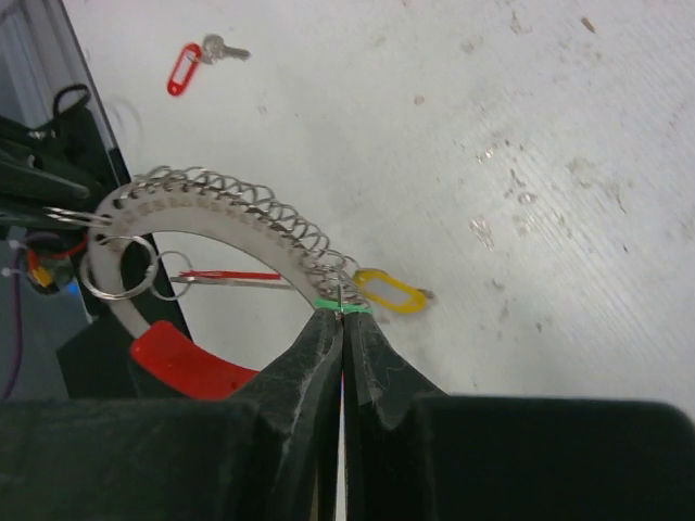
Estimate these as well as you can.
Operator: I'm wondering how far the yellow-tagged key at [389, 291] is from the surface at [672, 287]. Answer in mm.
Robot: They're about 157 millimeters apart.
Operator: Camera distance of the yellow-tagged key at [389, 291]? Answer in mm.
Robot: The camera is 307 millimeters from the yellow-tagged key at [389, 291].
Operator: Which one's further back, the surface at [374, 267] or the surface at [604, 168]?
Robot: It's the surface at [374, 267].
Operator: How far into the scene is the surface at [672, 287], counting from the camera? Answer in mm.
Robot: 245 millimeters from the camera.
Operator: Which of these is closer to the viewer: the surface at [405, 34] or the surface at [556, 144]?
Robot: It looks like the surface at [556, 144] is nearer.
